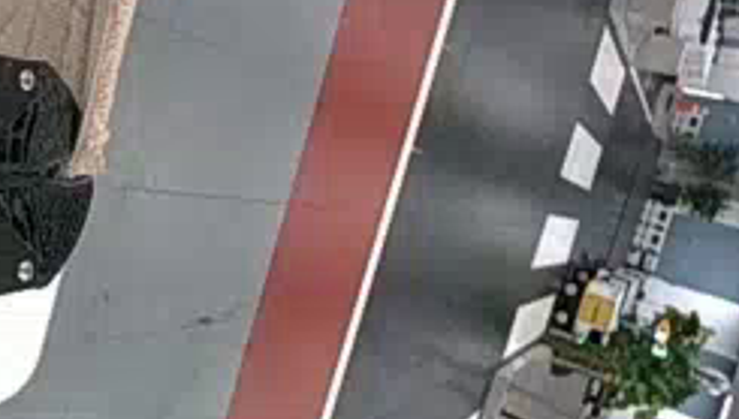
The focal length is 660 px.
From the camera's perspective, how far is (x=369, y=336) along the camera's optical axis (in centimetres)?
337.9

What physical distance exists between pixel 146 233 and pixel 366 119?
118.2 centimetres

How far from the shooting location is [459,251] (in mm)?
4320

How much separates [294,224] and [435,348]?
235.5cm

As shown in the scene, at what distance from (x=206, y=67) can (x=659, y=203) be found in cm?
1325.6

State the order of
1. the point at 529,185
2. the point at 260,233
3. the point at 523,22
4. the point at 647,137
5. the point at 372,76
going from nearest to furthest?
the point at 260,233 → the point at 372,76 → the point at 523,22 → the point at 529,185 → the point at 647,137

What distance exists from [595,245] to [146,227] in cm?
899.1

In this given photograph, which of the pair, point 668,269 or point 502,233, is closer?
point 502,233

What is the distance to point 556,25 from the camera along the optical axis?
4.803 m

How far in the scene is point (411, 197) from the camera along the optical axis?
3.332 meters

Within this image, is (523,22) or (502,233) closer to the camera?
(523,22)

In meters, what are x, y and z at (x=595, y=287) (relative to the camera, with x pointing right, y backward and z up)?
(2.835, -8.634, -0.980)

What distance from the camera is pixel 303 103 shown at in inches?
87.78

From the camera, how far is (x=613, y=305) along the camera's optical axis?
27.425 ft

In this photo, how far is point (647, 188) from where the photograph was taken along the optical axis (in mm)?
13308

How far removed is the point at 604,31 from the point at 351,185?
4602mm

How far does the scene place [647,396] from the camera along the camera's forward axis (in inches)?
330.60

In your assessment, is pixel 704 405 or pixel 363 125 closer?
pixel 363 125

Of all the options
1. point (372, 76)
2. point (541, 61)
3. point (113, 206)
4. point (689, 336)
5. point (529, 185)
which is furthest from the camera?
point (689, 336)

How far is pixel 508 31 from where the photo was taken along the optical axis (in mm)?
3917

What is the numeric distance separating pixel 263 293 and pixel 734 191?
12.995 metres

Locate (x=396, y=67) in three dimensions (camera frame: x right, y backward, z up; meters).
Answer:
(0.109, -2.776, 0.604)

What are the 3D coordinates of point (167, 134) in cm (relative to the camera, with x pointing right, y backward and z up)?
(-54.1, -170.0, 20.1)
